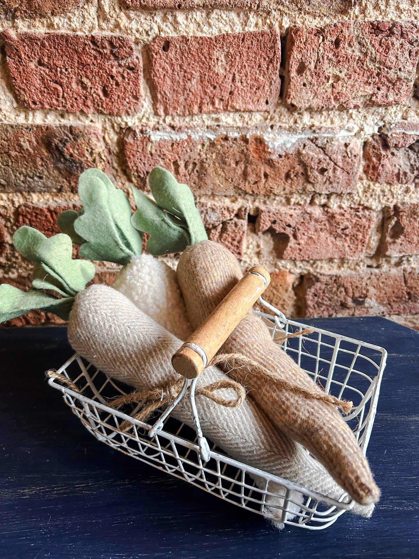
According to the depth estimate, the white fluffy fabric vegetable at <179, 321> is 35.3 centimeters from the camera.
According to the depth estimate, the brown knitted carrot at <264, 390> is 28.2 centimeters from the camera.
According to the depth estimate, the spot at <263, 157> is 44.6 centimeters from the camera.
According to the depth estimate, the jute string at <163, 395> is 27.8 centimeters from the camera.
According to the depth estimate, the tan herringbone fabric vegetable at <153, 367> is 29.2 centimeters from the camera.
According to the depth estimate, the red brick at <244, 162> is 44.8 centimeters from the camera.
